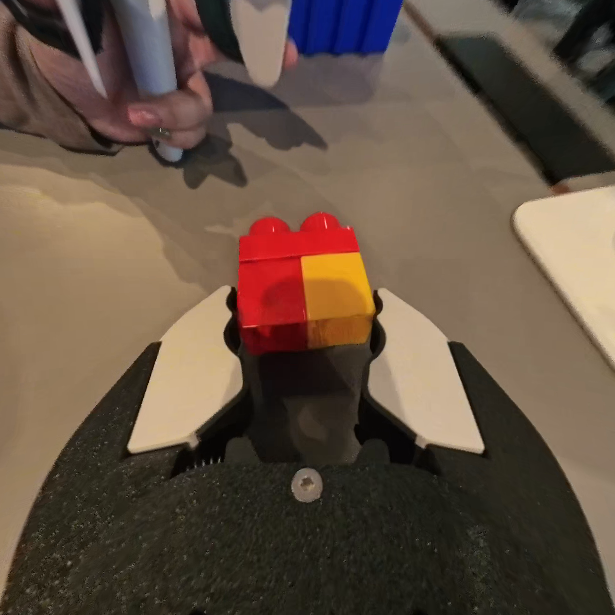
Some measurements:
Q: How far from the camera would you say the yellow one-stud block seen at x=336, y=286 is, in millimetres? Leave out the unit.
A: 120
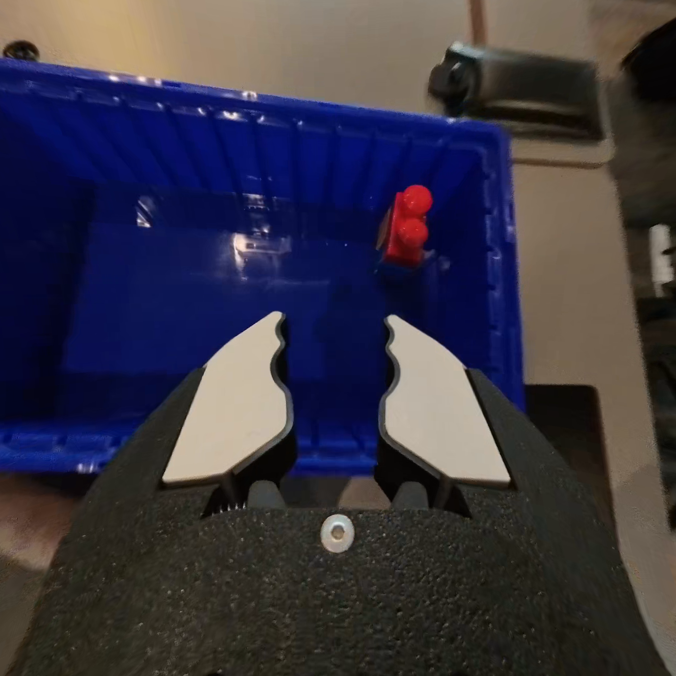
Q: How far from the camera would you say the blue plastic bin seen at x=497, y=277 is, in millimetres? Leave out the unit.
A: 223
